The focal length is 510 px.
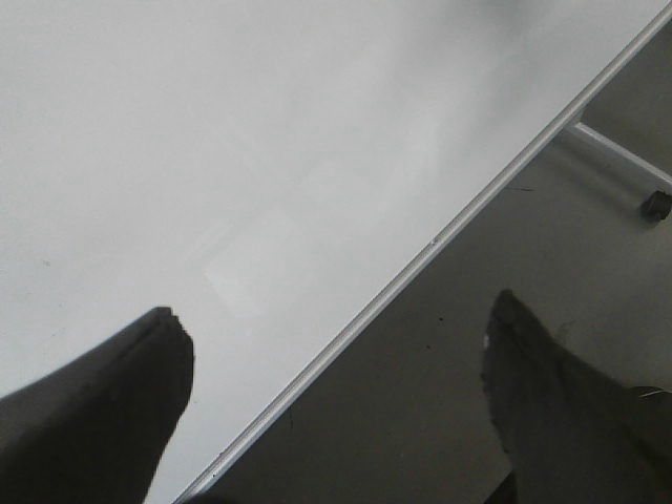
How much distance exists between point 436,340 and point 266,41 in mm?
902

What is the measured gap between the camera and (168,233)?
1.148ft

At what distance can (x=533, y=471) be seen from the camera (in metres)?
0.09

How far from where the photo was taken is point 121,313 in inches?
13.79

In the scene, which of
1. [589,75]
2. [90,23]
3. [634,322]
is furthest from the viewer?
[634,322]

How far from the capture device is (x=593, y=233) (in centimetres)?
117.2

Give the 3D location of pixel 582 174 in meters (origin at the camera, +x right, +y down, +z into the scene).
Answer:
(0.585, -0.128, 1.237)

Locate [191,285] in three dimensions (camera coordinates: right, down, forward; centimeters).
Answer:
(-10.4, 4.1, 37.1)

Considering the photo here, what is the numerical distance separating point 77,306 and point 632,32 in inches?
22.96

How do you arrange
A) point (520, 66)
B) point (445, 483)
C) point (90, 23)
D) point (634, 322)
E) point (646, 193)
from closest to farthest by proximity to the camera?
point (90, 23) < point (520, 66) < point (445, 483) < point (634, 322) < point (646, 193)

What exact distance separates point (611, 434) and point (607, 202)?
4.187 ft

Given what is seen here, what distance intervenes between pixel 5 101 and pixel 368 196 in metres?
0.26

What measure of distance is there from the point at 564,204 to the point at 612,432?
124.8cm

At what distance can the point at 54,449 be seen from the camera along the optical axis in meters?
0.07

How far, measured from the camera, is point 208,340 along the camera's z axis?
0.39m

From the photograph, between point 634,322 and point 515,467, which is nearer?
point 515,467

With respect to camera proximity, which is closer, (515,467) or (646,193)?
(515,467)

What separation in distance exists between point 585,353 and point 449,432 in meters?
0.32

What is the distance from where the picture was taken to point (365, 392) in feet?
3.61

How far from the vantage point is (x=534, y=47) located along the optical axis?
477mm

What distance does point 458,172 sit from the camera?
47.9 cm

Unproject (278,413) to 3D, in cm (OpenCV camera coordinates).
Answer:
(-5.0, 16.0, 44.9)

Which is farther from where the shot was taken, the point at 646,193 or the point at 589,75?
the point at 646,193
